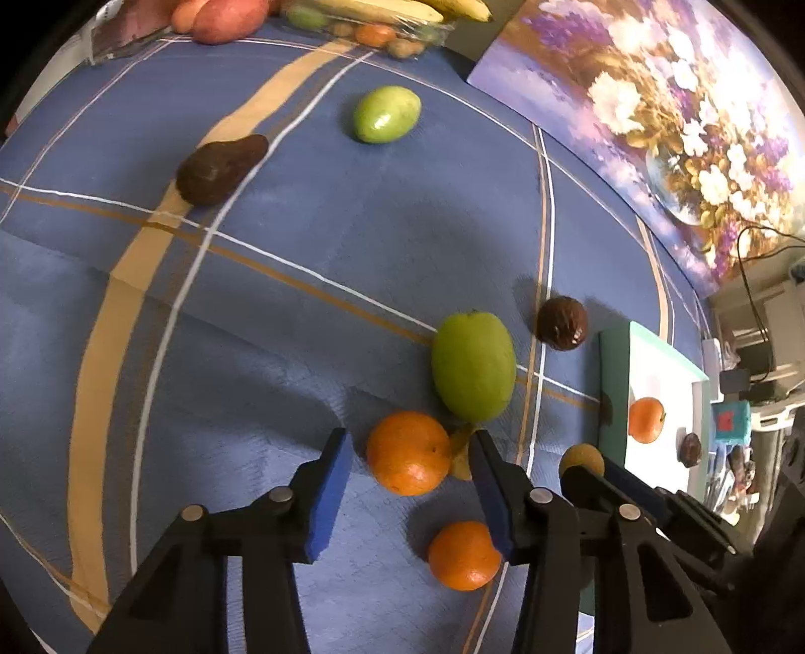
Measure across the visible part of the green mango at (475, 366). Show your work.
Real size ≈ 3.7 cm
Edges: (432, 371), (516, 363)
Apparent size = √((516 - 432)² + (371 - 363)²) = 84 px
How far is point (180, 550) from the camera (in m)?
0.05
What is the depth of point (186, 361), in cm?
10.6
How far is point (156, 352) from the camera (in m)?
0.10
